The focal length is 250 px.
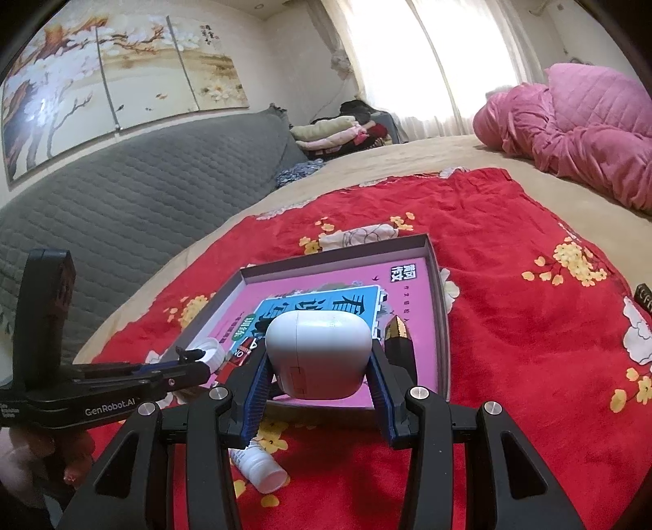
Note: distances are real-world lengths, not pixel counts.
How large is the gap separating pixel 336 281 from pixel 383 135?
2.285 metres

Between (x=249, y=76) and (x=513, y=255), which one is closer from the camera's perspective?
(x=513, y=255)

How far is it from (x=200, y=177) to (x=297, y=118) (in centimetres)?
180.6

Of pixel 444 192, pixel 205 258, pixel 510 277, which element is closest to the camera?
pixel 510 277

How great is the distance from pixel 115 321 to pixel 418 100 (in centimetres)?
298.9

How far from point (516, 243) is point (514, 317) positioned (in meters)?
0.145

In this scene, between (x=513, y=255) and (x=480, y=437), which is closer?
(x=480, y=437)

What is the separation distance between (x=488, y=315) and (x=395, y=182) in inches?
21.42

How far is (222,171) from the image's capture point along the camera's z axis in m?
1.108

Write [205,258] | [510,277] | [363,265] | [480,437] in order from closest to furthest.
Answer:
[480,437]
[510,277]
[363,265]
[205,258]

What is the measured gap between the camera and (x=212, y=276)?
50.7 centimetres

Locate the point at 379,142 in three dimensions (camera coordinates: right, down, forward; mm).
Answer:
(483, -1148, 1841)

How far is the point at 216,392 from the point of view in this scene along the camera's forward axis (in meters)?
0.075

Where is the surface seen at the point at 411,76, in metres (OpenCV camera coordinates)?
(0.941, -2.126, 1.875)

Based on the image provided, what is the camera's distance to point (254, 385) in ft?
0.267

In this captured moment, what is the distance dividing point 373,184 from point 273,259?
390 mm

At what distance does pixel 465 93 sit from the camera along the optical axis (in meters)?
1.722

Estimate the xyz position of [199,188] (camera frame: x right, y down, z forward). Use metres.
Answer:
(-0.546, -0.404, 0.976)

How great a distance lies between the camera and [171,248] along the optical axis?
0.830 m

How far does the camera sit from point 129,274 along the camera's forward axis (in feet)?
2.182

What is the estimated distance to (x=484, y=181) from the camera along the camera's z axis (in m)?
0.452

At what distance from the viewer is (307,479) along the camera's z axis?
0.135m
